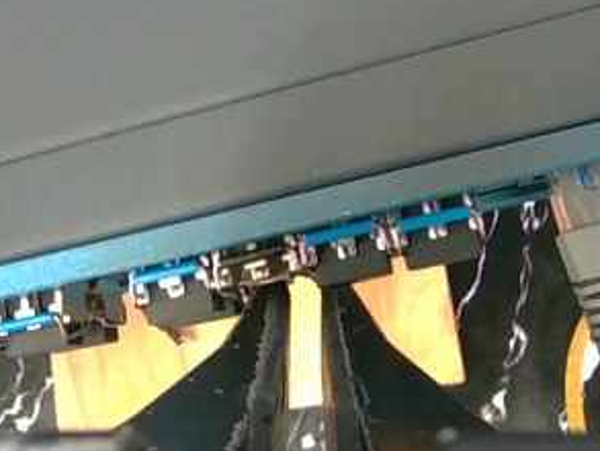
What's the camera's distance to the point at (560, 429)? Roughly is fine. 16 in.
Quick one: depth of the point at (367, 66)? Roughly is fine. 5 in.
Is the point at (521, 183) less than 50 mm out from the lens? No.
